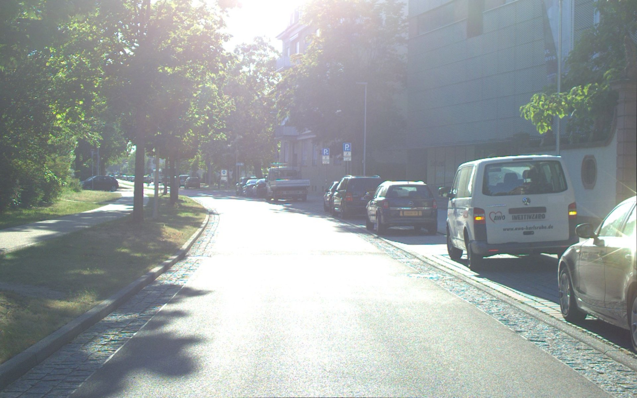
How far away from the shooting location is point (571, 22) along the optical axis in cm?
3503

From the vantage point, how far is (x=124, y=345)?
10.2m

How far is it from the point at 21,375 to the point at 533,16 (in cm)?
4736

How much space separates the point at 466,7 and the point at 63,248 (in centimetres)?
4440

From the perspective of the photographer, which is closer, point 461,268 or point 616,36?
point 461,268

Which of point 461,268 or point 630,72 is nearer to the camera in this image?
point 461,268

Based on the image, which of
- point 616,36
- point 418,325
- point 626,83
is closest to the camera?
point 418,325

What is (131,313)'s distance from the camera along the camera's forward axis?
41.7 feet

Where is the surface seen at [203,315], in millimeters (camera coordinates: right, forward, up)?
(-1223, 12332, -1304)

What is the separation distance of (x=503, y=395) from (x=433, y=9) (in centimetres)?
6054

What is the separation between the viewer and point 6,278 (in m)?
14.7

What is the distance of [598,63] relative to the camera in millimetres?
35682

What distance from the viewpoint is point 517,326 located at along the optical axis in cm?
1197

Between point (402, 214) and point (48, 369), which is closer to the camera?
point (48, 369)

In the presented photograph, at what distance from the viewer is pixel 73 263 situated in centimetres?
1806

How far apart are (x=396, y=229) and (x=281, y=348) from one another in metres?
23.8

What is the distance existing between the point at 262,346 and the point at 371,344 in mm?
997

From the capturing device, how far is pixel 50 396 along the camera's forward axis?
789 centimetres

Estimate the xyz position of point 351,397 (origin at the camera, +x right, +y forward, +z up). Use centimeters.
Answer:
(24, 764, -135)

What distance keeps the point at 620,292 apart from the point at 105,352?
478cm

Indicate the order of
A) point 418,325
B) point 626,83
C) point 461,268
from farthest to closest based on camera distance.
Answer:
point 626,83
point 461,268
point 418,325

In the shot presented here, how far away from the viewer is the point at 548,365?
30.5 ft

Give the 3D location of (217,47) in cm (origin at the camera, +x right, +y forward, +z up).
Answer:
(-252, 2907, 374)
